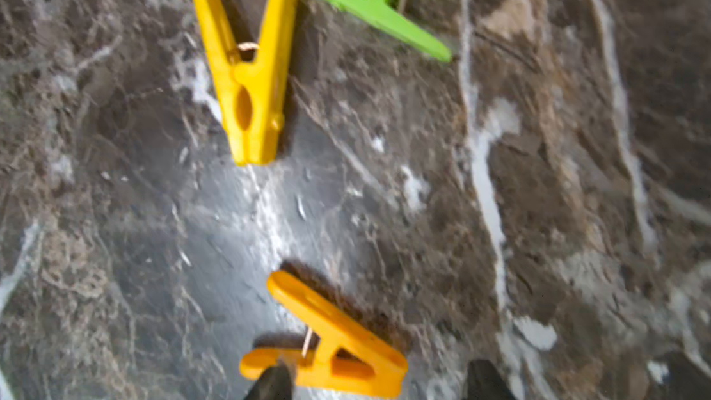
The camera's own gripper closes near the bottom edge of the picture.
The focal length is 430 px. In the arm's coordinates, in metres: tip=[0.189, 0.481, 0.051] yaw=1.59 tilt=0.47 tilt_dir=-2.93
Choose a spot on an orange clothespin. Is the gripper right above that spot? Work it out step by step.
Orange clothespin: at (329, 352)
Spot straight below the gripper: (388, 316)
Offset right in the picture ≈ -0.017 m
Offset up in the picture ≈ -0.008 m
Picture right, in the arm's axes = (cos(yaw), sin(yaw)) = (cos(1.59), sin(1.59)) = (-0.019, 1.000)
Picture up, in the arm's axes = (-sin(yaw), cos(yaw)) = (-1.000, -0.019)
Move = offset right × picture right + offset up × picture up = -0.017 × (-0.019, 1.000) + (-0.008) × (-1.000, -0.019) = (0.008, -0.017) m
Target = tip + move = (0.189, 0.481) + (0.008, -0.017) = (0.197, 0.464) m
Distance to move = √(0.008² + (-0.017)²) = 0.019 m
Lined up (within 0.02 m)? 0.019 < 0.02, so yes
